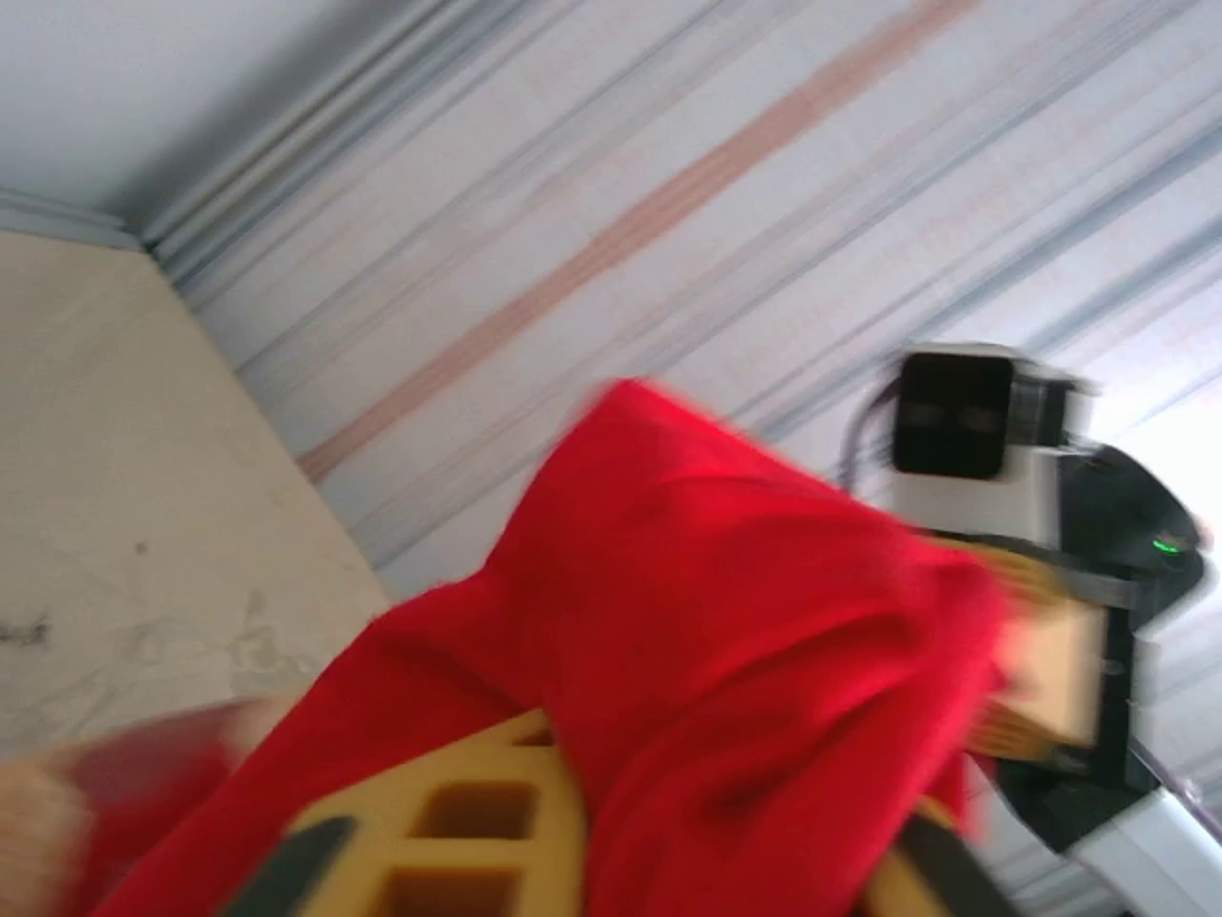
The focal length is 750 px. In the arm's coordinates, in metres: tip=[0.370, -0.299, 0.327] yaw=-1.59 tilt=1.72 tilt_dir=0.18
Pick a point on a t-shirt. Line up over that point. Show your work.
T-shirt: pixel (764, 652)
Where the gripper would land: below the picture
Error right in the picture: about -0.009 m
Error up in the picture: about -0.023 m, after correcting for the viewing angle (in raw pixels, the point is above the landing spot)
Picture right, in the arm's axes = (cos(yaw), sin(yaw)) = (cos(-1.59), sin(-1.59)) = (-0.019, -1.000)
Picture up, in the arm's axes = (-sin(yaw), cos(yaw)) = (1.000, -0.019)
Move = error right * picture right + error up * picture up = -0.009 * (-0.019, -1.000) + (-0.023) * (1.000, -0.019) = (-0.023, 0.009) m
New position = tip + move = (0.370, -0.299) + (-0.023, 0.009) = (0.347, -0.290) m
Distance to move = sqrt((-0.023)^2 + 0.009^2) = 0.025 m
Lined up already (within 0.02 m)? 0.025 >= 0.02, so no
